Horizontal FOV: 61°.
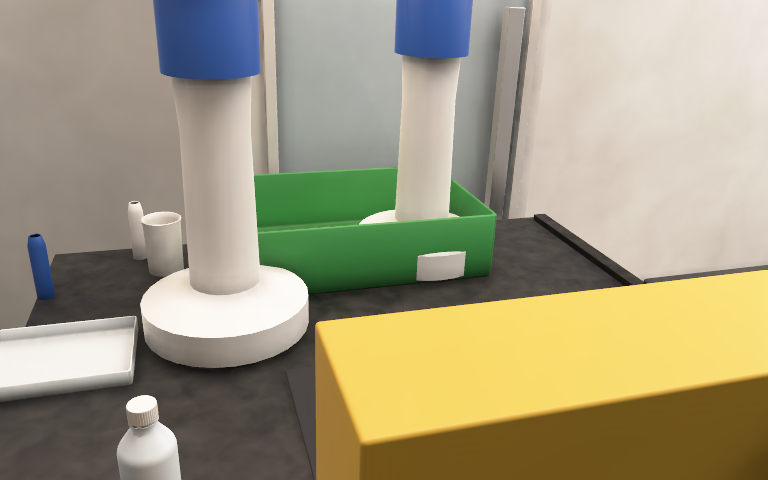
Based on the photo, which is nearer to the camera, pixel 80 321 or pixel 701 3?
pixel 80 321

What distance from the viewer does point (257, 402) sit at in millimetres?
881

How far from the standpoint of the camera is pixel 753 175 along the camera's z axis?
3.234 meters

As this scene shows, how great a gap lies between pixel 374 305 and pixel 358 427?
93.3 cm

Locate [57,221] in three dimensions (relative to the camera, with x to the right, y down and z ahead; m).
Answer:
(-1.195, -0.068, 2.368)

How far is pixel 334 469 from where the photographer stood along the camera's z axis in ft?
0.847

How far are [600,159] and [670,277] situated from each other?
8.913 feet

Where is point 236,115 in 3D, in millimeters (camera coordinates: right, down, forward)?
(-203, -171, 890)

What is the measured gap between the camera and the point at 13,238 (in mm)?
2347

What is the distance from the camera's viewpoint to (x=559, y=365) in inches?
9.91

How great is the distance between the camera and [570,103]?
9.137 ft

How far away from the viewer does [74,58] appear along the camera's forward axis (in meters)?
2.182

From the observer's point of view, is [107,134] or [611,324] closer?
[611,324]

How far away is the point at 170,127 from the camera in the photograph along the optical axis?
235.5cm

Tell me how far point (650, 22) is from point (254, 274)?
7.882 feet

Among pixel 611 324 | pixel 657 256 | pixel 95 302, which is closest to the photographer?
pixel 611 324

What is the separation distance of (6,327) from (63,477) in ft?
6.652

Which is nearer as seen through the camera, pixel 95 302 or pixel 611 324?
pixel 611 324

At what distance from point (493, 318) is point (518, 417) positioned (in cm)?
6.7

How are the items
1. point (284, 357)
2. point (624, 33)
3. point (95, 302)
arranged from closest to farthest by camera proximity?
point (284, 357) < point (95, 302) < point (624, 33)

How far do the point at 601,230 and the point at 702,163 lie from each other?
1.932 ft

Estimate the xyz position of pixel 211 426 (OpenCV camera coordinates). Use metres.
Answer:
(-0.222, 0.240, 0.832)

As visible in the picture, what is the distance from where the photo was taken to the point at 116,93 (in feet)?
7.416
